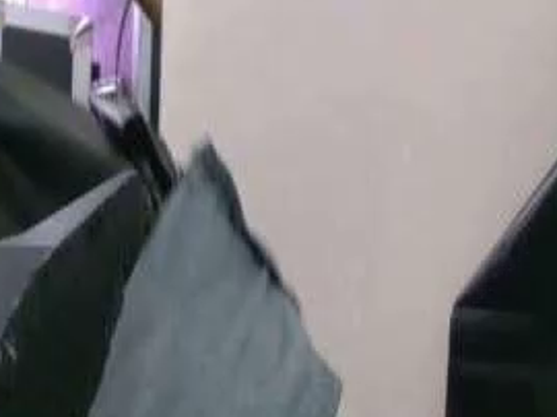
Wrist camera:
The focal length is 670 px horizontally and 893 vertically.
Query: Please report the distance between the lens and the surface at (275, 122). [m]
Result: 0.630
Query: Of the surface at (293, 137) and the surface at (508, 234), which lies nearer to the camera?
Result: surface at (508, 234)
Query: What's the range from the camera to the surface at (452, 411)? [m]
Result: 0.434
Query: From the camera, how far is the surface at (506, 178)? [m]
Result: 0.430
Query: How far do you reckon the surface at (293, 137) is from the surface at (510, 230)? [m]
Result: 0.243
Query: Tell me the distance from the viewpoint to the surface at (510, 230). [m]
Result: 0.415
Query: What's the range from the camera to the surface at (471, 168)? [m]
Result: 0.453
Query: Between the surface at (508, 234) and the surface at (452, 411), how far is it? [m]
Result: 0.095
